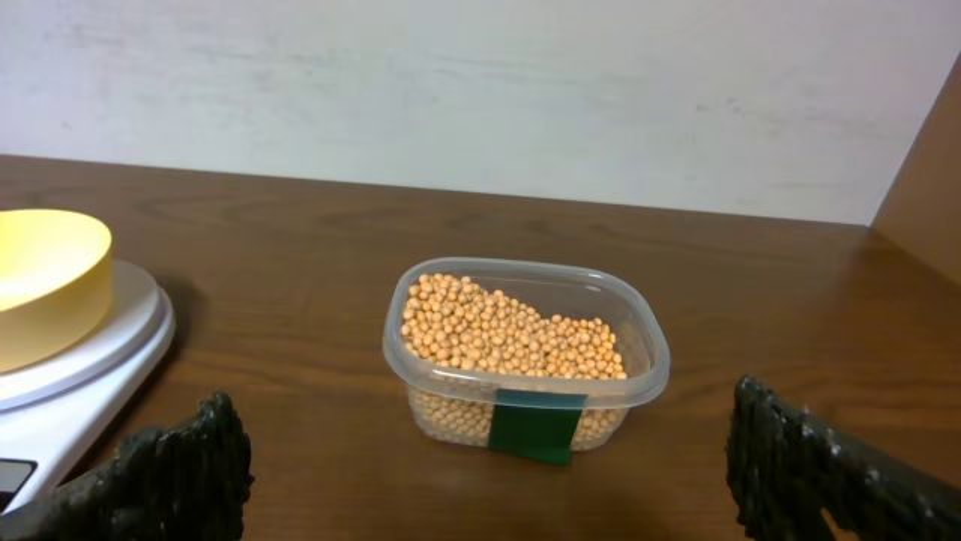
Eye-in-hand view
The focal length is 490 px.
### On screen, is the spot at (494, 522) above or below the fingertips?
In the image, the spot at (494, 522) is below the fingertips.

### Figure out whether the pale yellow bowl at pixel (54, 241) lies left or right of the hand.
Left, I think.

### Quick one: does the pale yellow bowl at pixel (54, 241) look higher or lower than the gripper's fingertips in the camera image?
The pale yellow bowl at pixel (54, 241) is higher in the camera image.

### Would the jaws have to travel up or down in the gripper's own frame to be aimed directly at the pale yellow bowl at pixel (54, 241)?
To aim directly at the pale yellow bowl at pixel (54, 241), the end effector must shift, in its own frame, down.

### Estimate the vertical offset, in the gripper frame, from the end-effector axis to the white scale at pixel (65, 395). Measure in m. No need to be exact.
The gripper's vertical error to the white scale at pixel (65, 395), expressed in its own frame, is 0.10 meters down.

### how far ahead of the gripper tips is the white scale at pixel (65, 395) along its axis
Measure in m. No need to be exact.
About 0.14 meters.

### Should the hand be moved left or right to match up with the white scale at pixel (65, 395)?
Left, I think.

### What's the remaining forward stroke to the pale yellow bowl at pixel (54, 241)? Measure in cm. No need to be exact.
The pale yellow bowl at pixel (54, 241) is 21 centimeters ahead.

